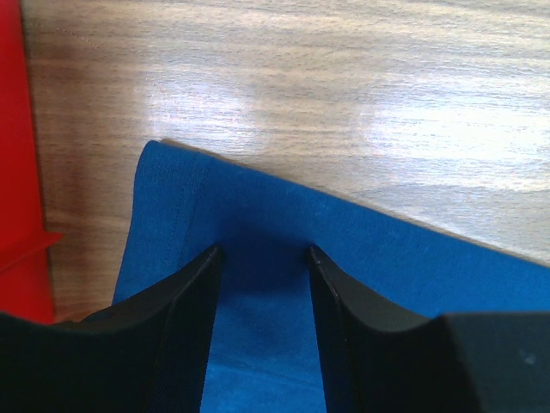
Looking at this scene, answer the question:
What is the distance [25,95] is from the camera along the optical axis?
5.12 inches

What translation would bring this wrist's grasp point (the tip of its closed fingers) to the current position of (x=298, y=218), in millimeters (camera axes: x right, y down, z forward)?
(16, -15, -3)

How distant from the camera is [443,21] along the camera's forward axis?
12.6cm

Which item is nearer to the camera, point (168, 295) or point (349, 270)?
point (168, 295)

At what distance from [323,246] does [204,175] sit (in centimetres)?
6.0

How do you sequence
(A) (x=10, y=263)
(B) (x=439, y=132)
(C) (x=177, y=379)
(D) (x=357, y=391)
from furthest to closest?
1. (B) (x=439, y=132)
2. (A) (x=10, y=263)
3. (C) (x=177, y=379)
4. (D) (x=357, y=391)

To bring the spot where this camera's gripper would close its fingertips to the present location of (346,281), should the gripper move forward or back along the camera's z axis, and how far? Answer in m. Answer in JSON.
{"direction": "back", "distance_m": 0.050}

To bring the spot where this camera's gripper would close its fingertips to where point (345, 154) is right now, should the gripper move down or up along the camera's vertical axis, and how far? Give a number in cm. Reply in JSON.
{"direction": "up", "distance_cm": 4.2}

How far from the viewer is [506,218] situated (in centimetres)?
14.8

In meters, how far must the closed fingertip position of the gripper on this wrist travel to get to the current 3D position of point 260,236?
0.008

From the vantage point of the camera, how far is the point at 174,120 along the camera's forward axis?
138 mm

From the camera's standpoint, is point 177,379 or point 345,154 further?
point 345,154

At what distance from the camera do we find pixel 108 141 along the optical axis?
0.462 feet

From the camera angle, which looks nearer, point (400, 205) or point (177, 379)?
point (177, 379)

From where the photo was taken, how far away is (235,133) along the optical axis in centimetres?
13.9

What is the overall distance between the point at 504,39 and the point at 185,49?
0.12 meters

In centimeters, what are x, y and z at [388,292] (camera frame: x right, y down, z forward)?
(5.2, 3.8, 15.6)

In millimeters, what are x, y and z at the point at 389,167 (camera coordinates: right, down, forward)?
(48, -18, 142)

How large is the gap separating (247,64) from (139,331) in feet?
0.35

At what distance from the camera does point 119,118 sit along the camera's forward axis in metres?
0.14

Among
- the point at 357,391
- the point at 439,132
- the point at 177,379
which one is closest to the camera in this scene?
the point at 357,391

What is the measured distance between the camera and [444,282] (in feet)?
0.51

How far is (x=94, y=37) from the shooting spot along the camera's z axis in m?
0.13

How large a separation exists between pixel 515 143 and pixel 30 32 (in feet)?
0.65

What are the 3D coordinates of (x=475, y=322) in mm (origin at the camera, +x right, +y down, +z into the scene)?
(19, 11, 32)

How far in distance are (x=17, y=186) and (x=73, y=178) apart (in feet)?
0.07

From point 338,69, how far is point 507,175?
3.37 inches
